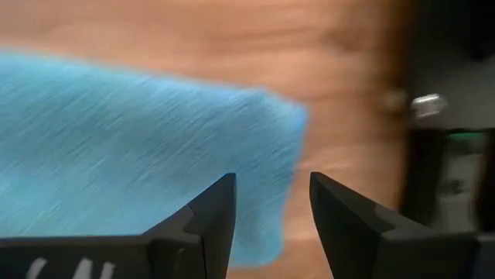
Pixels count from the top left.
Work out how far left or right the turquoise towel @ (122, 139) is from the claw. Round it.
Left: 7 cm
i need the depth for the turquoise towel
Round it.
Approx. 12 cm
